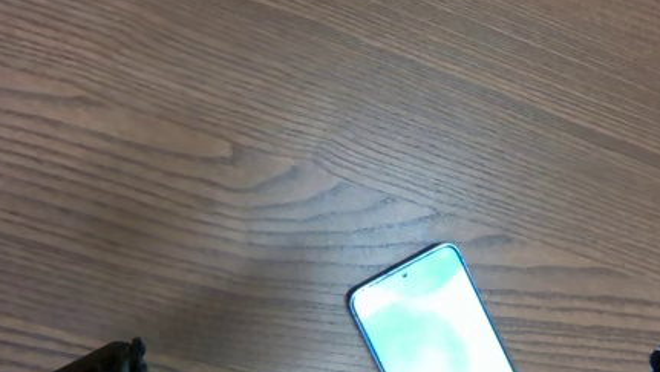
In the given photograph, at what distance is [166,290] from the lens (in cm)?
28.3

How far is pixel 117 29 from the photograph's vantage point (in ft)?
0.97

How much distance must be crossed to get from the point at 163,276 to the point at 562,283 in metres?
0.25

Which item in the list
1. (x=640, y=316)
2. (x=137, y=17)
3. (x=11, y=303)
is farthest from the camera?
(x=640, y=316)

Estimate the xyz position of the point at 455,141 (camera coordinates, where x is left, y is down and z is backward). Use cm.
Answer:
(-8.2, -2.9, -31.8)

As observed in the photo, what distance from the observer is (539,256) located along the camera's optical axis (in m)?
0.32

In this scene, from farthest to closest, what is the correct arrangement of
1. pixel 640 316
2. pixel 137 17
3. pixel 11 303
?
pixel 640 316
pixel 137 17
pixel 11 303

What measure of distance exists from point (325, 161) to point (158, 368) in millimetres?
147

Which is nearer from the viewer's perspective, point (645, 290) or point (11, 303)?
point (11, 303)

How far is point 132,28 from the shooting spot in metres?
0.30

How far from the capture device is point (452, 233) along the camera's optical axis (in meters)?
0.31

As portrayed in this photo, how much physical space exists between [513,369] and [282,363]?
142 millimetres

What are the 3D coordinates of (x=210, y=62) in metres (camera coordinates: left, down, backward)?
(0.069, -0.072, -0.301)

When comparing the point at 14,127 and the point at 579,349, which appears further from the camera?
the point at 579,349

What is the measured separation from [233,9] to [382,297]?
7.61 inches

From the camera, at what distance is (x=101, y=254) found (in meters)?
0.28

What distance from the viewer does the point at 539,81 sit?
33.2cm

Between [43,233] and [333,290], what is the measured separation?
0.16 metres

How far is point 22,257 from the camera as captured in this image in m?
0.27

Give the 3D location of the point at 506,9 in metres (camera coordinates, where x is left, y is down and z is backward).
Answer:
(-0.122, -0.122, -0.335)

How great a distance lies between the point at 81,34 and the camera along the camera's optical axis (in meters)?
0.29

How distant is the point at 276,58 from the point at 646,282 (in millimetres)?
294
